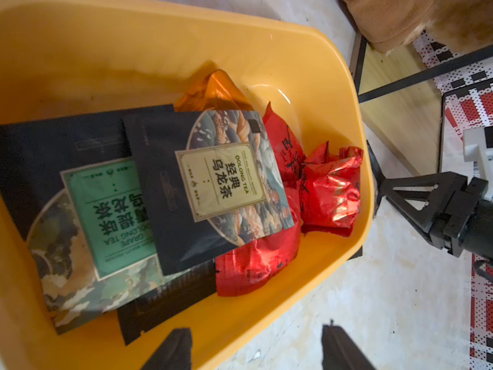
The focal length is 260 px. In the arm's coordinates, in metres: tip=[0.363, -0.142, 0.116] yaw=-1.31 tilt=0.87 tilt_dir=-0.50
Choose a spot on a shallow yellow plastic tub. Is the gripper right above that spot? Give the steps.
Shallow yellow plastic tub: at (4, 46)
Spot straight below the gripper: (173, 296)
Gap right in the image ≈ -0.081 m
Gap up in the image ≈ 0.105 m
Image right, in the arm's axes = (cos(yaw), sin(yaw)) = (cos(-1.31), sin(-1.31)) = (0.258, -0.966)
Image up, in the arm's axes = (-sin(yaw), cos(yaw)) = (0.966, 0.258)
Move = gap right × image right + gap up × image up = -0.081 × (0.258, -0.966) + 0.105 × (0.966, 0.258) = (0.081, 0.105) m
New position = tip + move = (0.363, -0.142) + (0.081, 0.105) = (0.444, -0.037) m
Distance to move = √(0.081² + 0.105²) = 0.133 m
Lined up (within 0.02 m)? 0.133 ≥ 0.02, so no
